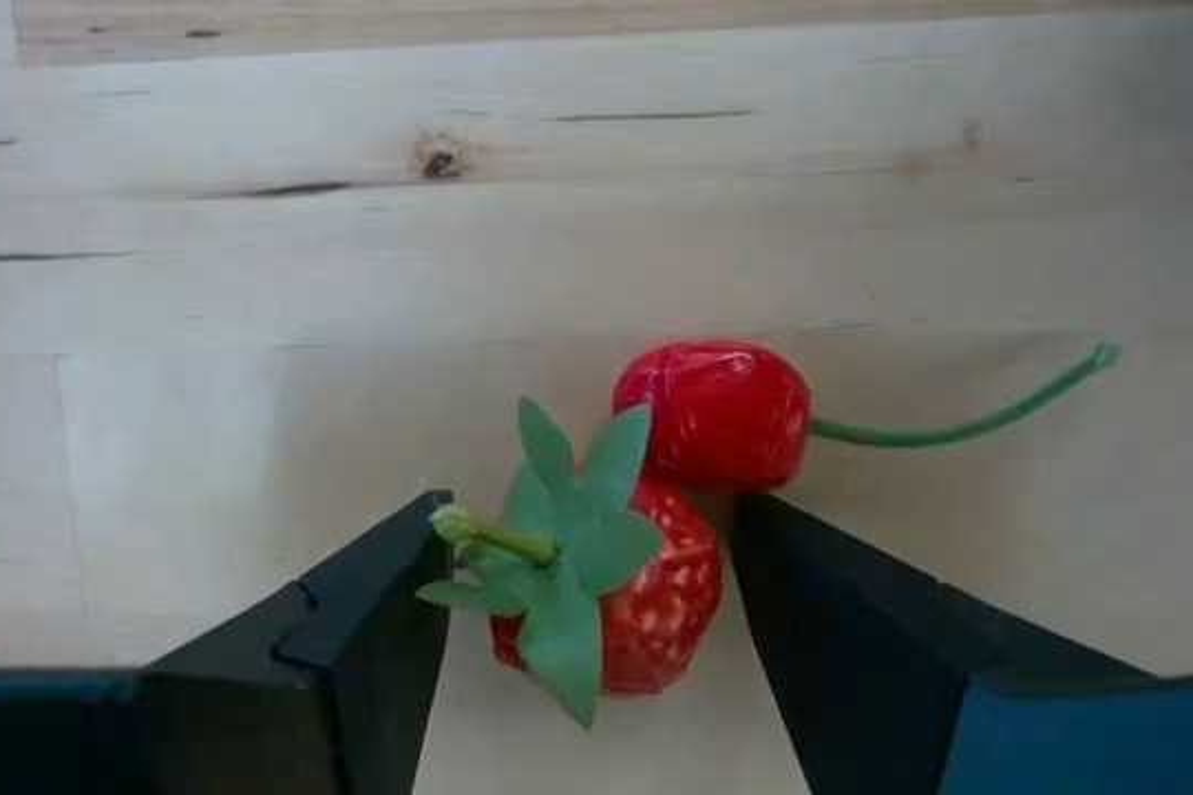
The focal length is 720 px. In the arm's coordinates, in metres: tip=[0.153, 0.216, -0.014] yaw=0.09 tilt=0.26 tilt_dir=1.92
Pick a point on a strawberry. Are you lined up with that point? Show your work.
Strawberry: pixel (610, 601)
Where the gripper would land: (610, 529)
Error right in the image ≈ 0.000 m
Error up in the image ≈ -0.004 m
Image right, in the arm's axes = (cos(yaw), sin(yaw)) = (cos(0.09), sin(0.09)) = (0.996, 0.090)
Image up, in the arm's axes = (-sin(yaw), cos(yaw)) = (-0.090, 0.996)
Move = error right · image right + error up · image up = 0.000 · (0.996, 0.090) + (-0.004) · (-0.090, 0.996) = (0.000, -0.004) m
New position = tip + move = (0.153, 0.216) + (0.000, -0.004) = (0.153, 0.212) m
Length of the move = √(0.000² + (-0.004)²) = 0.004 m
Lined up (within 0.02 m)? 0.004 < 0.02, so yes
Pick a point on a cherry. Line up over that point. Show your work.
Cherry: pixel (719, 414)
Where the gripper would land: (610, 529)
Error right in the image ≈ 0.013 m
Error up in the image ≈ 0.019 m
Image right, in the arm's axes = (cos(yaw), sin(yaw)) = (cos(0.09), sin(0.09)) = (0.996, 0.090)
Image up, in the arm's axes = (-sin(yaw), cos(yaw)) = (-0.090, 0.996)
Move = error right · image right + error up · image up = 0.013 · (0.996, 0.090) + 0.019 · (-0.090, 0.996) = (0.011, 0.020) m
New position = tip + move = (0.153, 0.216) + (0.011, 0.020) = (0.164, 0.236) m
Length of the move = √(0.011² + 0.020²) = 0.023 m
Lined up already (within 0.02 m)? 0.023 ≥ 0.02, so no
